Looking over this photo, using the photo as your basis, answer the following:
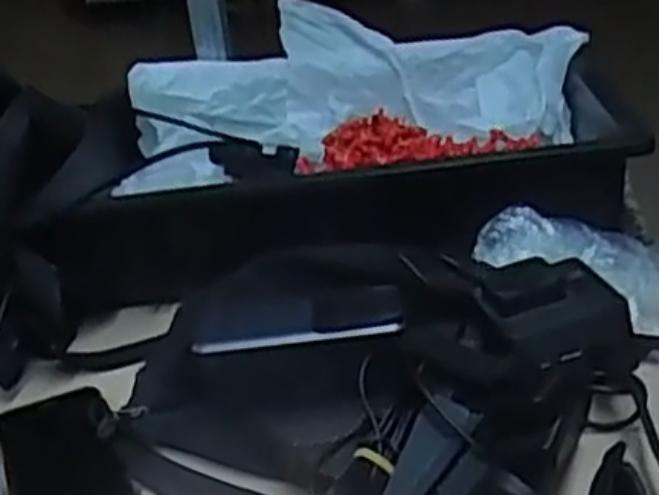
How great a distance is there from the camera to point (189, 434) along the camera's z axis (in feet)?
1.807

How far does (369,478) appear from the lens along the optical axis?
0.483m

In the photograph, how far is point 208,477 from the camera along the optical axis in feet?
1.699

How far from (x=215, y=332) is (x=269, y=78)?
429 millimetres

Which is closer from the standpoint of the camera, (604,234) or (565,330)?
(565,330)

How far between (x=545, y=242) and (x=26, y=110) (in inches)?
14.70

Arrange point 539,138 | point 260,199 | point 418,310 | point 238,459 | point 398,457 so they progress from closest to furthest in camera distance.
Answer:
point 398,457 → point 238,459 → point 418,310 → point 260,199 → point 539,138

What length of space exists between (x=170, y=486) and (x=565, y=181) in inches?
12.78

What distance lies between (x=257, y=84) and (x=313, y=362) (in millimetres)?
447

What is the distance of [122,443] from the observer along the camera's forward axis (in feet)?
1.785

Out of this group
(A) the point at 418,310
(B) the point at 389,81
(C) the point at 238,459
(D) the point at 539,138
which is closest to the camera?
(C) the point at 238,459

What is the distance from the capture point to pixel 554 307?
538 millimetres

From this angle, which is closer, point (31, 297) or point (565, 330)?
point (565, 330)

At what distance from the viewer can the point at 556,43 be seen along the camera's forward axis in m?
0.832

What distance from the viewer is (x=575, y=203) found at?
66.2 cm

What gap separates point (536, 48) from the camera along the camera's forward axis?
2.791 feet

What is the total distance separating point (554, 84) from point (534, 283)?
30.2 centimetres

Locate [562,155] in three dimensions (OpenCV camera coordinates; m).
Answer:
(0.150, -0.060, 0.623)

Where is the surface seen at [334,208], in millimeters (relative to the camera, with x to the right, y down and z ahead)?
(4, -27, 662)

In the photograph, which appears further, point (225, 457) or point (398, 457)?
point (225, 457)

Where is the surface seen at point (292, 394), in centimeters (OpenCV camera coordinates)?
(-2.2, 8.8, 57.1)

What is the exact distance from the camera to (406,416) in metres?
0.515
